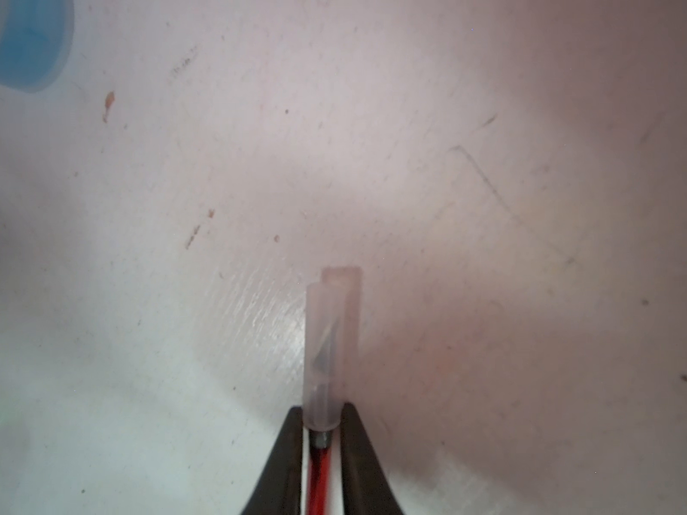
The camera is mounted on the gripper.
Question: How much distance separates the camera from the spot at (x=450, y=30)? Report lengths in cm. Just the number.
Answer: 7.7

Question: Could you estimate how far the spot at (x=601, y=389) is from the camera? Report lengths in cm. Just the number.
Answer: 8.2

Question: Could you check if the spot at (x=443, y=352) is closer to the camera than 6 cm? Answer yes or no.
Answer: no

Question: How far does the spot at (x=441, y=375) lie from the point of view of this shot? Report lengths in cm. Just the number.
Answer: 9.0

Question: What's the range from the camera to the spot at (x=189, y=208)? Report lengths in cm. Just the number.
Answer: 9.8

Question: quick q: the spot at (x=291, y=270) under 7 cm from the cam? Answer yes or no.
Answer: no

Question: Can you tell how far the spot at (x=332, y=343) is from the camera? Report lengths in cm. Just the number.
Answer: 9.4

